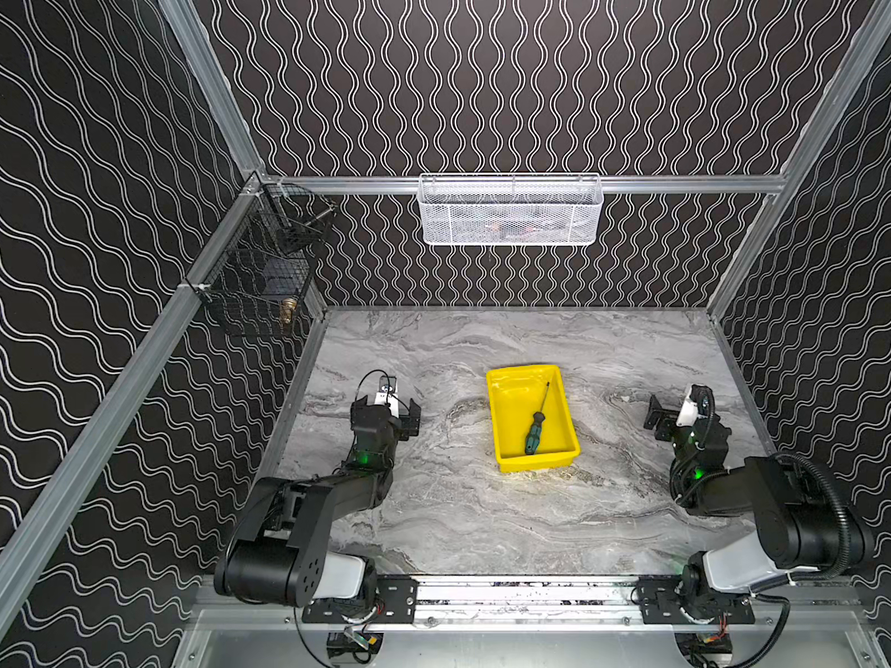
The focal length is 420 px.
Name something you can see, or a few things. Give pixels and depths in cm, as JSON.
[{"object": "green handled screwdriver", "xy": [533, 441], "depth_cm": 92.7}, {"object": "black wire basket", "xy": [263, 271], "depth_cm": 93.0}, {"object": "aluminium left side rail", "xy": [161, 362], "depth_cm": 63.8}, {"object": "aluminium left corner post", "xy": [192, 38], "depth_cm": 72.2}, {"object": "aluminium horizontal back rail", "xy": [269, 185], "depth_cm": 92.7}, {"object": "aluminium frame corner post", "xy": [851, 59], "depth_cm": 76.2}]
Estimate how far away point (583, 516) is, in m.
0.858
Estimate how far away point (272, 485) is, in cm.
48.7
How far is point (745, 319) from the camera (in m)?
1.132
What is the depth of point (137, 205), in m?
0.625
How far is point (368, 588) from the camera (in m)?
0.668
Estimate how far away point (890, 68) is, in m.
0.718
